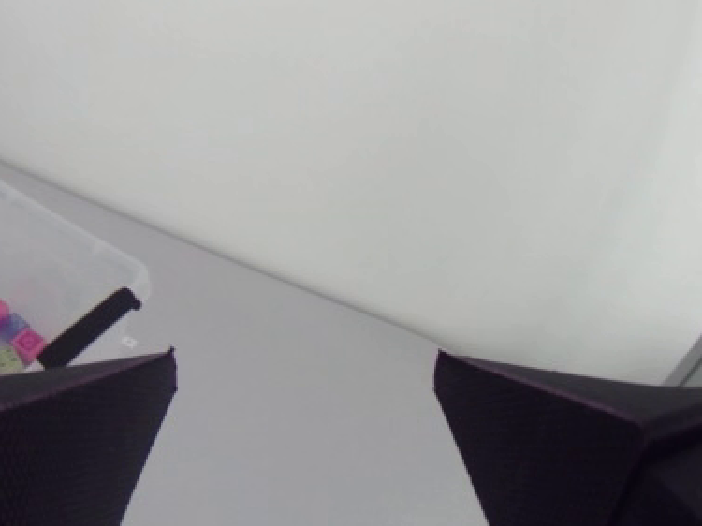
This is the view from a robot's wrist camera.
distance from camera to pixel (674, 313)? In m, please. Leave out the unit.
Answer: 0.699
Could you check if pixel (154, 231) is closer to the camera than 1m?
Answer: yes
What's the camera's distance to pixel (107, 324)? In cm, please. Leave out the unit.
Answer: 27.6
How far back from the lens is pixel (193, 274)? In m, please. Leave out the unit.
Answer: 0.646
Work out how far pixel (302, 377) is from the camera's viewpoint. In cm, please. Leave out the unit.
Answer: 55.5
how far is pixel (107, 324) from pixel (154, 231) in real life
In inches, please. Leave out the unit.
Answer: 18.5
